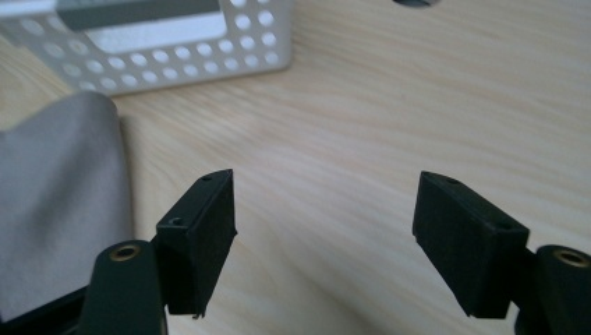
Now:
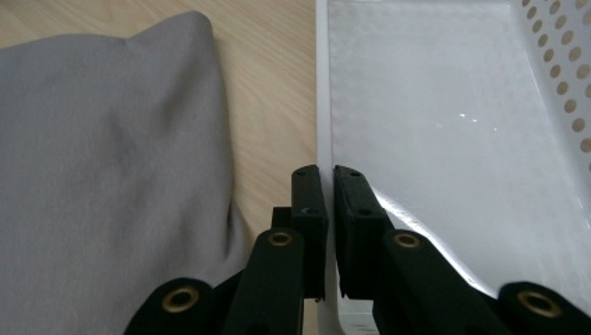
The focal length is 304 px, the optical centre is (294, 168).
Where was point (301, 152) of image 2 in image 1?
hidden
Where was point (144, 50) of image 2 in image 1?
[24, 143]
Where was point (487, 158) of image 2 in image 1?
hidden
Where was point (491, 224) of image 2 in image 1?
hidden
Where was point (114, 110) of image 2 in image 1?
out of view
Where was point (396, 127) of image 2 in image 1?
[338, 194]
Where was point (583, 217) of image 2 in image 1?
hidden
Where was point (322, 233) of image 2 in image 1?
on the gripper
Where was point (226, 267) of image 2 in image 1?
out of view
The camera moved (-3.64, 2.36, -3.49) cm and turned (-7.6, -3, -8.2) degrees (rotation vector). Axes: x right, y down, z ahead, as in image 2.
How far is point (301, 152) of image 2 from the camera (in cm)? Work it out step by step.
In image 1: hidden, so can't triangulate
Depth ≈ 19.8 cm
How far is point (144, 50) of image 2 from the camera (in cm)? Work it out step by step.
In image 1: (24, 143)
Lens distortion: small
Without the rotation = (24, 143) rotated by (7.6, 3, 8.2) degrees = (53, 67)
Disparity in x = 53 - 144 = -91 px
Pixels from centre = 53 - 294 = -241 px
Depth = (focal length · move right - pixels from centre · move ahead) / disparity = (304 · (-3.64) - (-241) · (-3.49)) / (-91) = (-1106.56 - 841.09) / (-91) = -1947.65 / (-91) = 21.4 cm
